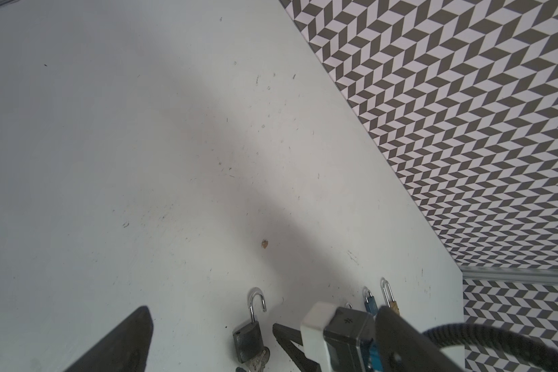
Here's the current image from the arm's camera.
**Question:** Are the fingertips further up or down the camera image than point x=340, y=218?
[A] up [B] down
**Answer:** [B] down

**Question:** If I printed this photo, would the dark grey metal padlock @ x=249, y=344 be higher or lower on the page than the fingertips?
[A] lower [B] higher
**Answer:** [A] lower

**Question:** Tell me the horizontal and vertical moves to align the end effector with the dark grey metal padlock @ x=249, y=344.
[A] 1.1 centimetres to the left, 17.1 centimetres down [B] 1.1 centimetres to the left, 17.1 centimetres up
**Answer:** [A] 1.1 centimetres to the left, 17.1 centimetres down

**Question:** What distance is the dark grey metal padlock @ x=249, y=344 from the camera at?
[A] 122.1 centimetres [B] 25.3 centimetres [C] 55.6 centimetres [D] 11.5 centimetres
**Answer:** [B] 25.3 centimetres

